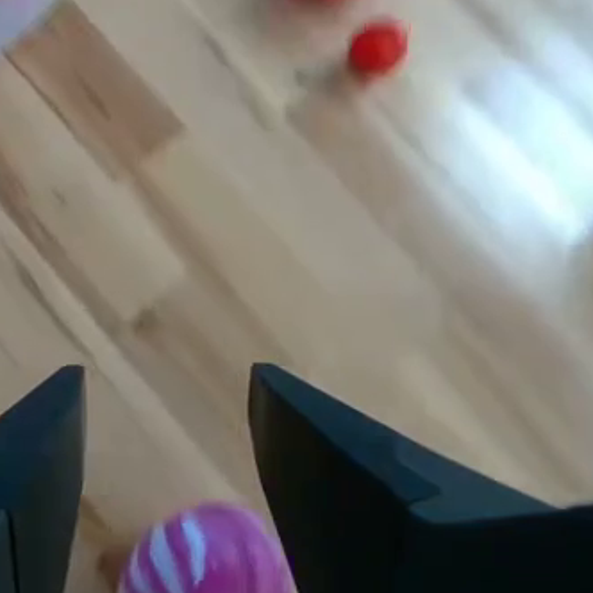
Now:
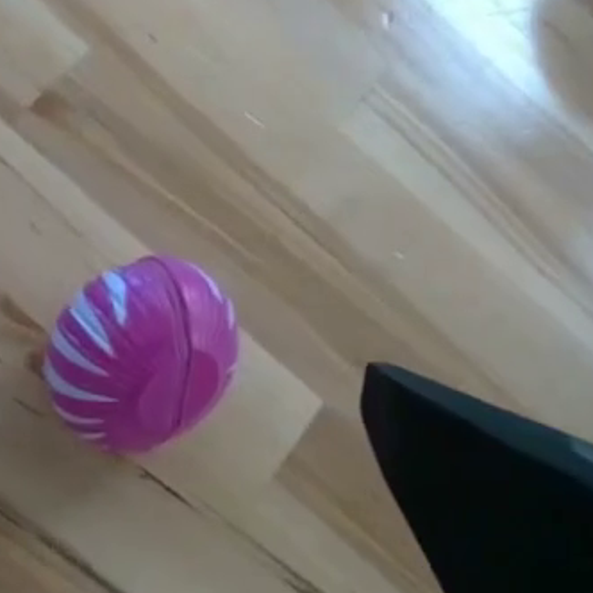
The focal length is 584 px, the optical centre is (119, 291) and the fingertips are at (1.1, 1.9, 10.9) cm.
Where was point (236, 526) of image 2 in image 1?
out of view
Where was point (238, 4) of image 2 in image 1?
[321, 243]
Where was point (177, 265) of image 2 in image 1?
[244, 520]
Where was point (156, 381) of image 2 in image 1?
out of view
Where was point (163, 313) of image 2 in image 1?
[232, 573]
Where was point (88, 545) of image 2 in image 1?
out of view
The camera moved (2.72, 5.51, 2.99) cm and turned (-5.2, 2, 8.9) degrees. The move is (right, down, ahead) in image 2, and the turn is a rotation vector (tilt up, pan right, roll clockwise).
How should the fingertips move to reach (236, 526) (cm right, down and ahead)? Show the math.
Same point in image 1: out of view, so can't triangulate
Estimated depth: about 18.4 cm
Right of the camera = (x - centre x) * depth / focal length = (236 - 119) * 18.4 / 584 = 3.7 cm
Down from the camera = (y - centre y) * depth / focal length = (526 - 291) * 18.4 / 584 = 7.4 cm
Offset = (right, down, depth) - fingertips = (3.7, 7.4, 18.4) - (1.1, 1.9, 10.9) = (2.6, 5.5, 7.5) cm
Between the fingers? no
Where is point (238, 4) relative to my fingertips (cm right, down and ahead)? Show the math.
Same point in image 1: (321, 243)
Lens distortion: small
With the camera's turn undone = (321, 243) rotated by (5.2, -2, -8.9) degrees = (287, 161)
Parallax in y = 161 - 4 = 157 px
Pixels from centre = 161 - 291 = -130 px
Depth = (focal length * move down - pixels from centre * move ahead) / parallax = (584 * 5.51 - (-130) * 2.99) / 157 = (3217.84 - (-388.7)) / 157 = 3606.54 / 157 = 23.0 cm
Right of the camera = (x - centre x) * depth / focal length = (238 - 119) * 23.0 / 584 = 4.7 cm
Down from the camera = (y - centre y) * depth / focal length = (4 - 291) * 23.0 / 584 = -11.3 cm
Offset = (right, down, depth) - fingertips = (4.7, -11.3, 23.0) - (1.1, 1.9, 10.9) = (3.6, -13.2, 12.1) cm
Between the fingers? no
